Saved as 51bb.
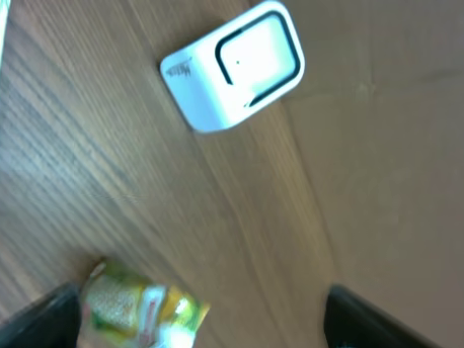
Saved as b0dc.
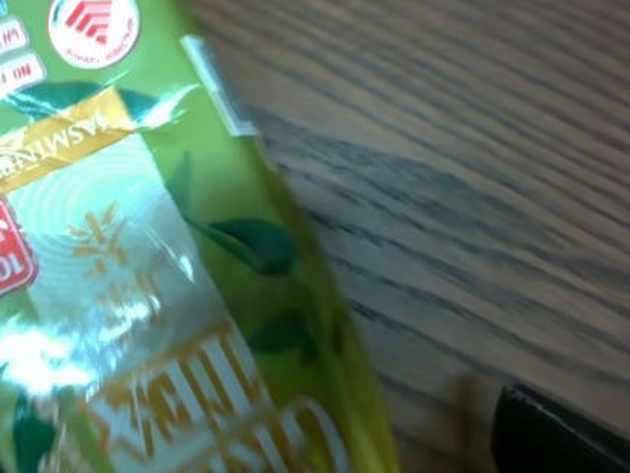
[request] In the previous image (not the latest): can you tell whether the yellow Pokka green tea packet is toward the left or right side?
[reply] left
